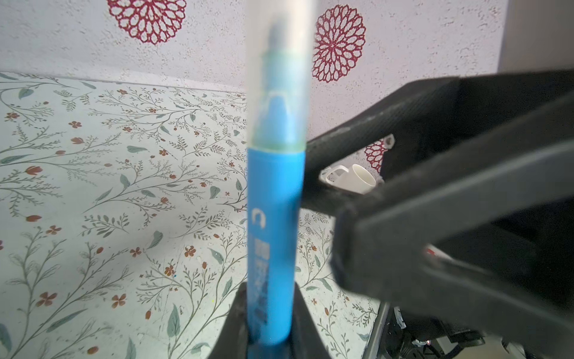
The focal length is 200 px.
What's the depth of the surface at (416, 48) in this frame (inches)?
21.1 in.
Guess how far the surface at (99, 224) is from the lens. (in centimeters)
26.9 cm.
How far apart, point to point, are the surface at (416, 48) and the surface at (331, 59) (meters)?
0.242 m.
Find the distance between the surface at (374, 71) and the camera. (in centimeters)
61.2 cm.
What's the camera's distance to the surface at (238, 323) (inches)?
2.5 in.
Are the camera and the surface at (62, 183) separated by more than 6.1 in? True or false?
True.
